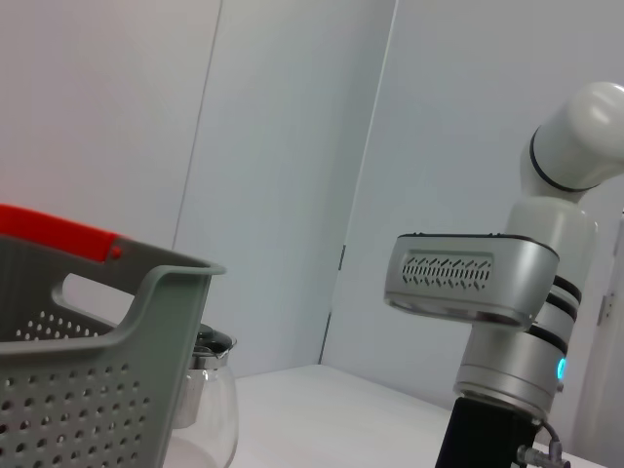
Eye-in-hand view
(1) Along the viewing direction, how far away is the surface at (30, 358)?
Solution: Maybe 10.1 in.
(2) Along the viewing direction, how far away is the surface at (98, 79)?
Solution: Maybe 21.9 in.
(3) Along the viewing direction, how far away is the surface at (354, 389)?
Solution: Maybe 35.5 in.
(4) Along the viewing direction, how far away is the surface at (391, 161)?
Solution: Maybe 39.6 in.
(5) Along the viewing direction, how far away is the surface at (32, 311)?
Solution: Maybe 18.4 in.
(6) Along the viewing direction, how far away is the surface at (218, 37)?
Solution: Maybe 26.8 in.
